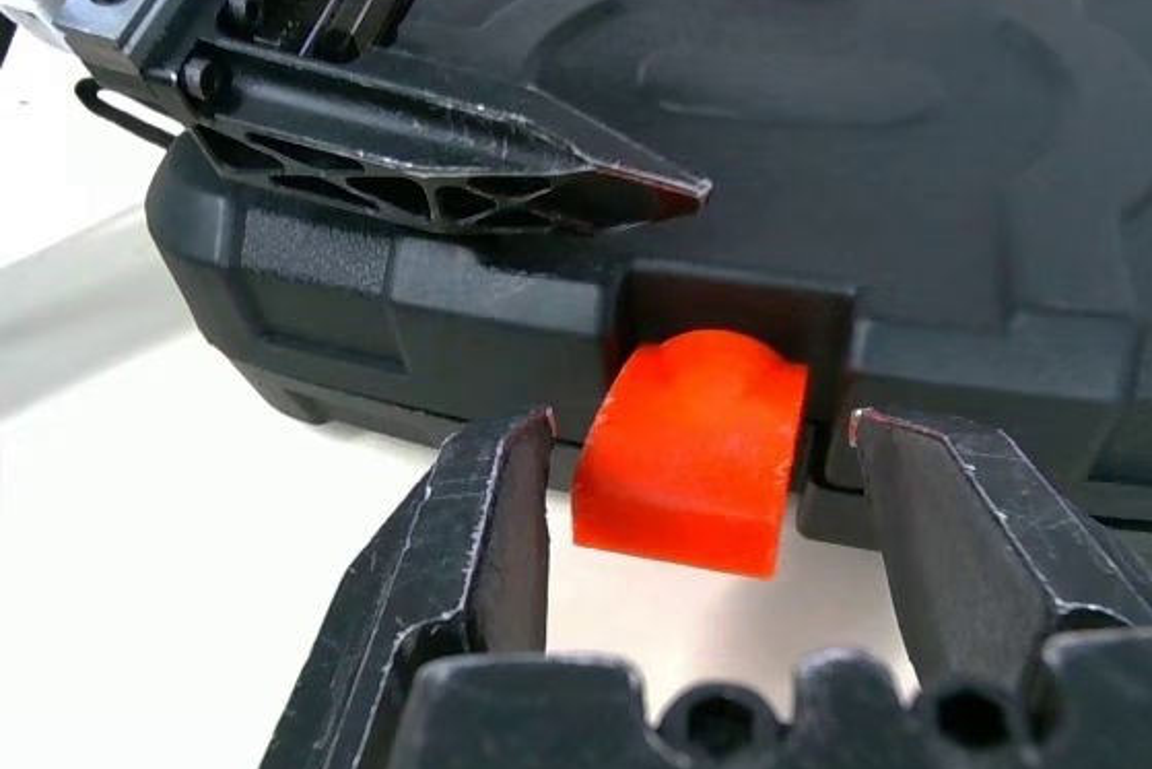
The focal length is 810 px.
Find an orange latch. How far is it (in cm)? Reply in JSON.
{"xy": [693, 452], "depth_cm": 11.5}
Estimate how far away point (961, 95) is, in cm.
15.7
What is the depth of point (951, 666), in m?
0.077
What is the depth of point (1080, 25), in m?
0.166
